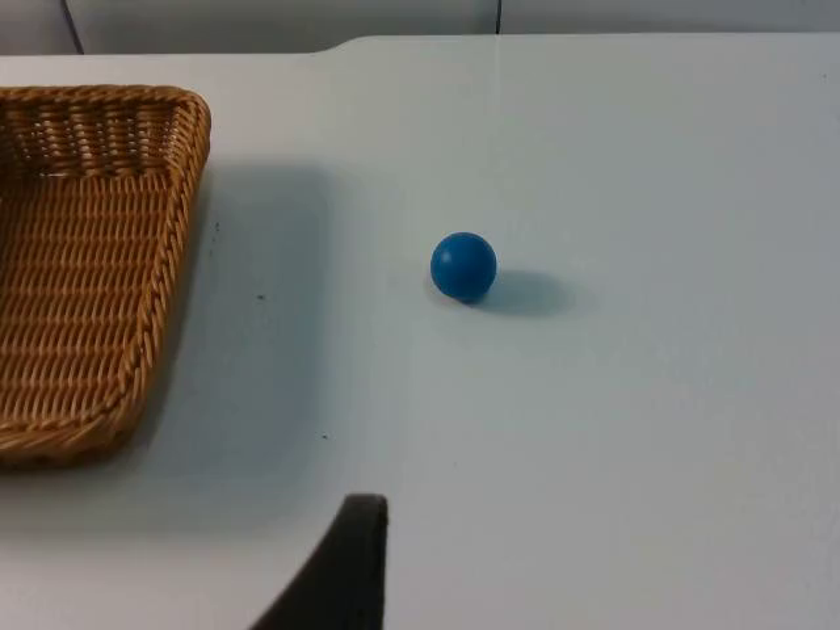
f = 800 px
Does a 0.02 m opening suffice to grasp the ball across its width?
No.
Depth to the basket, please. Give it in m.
0.526 m.
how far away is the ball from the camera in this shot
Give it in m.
0.494 m.
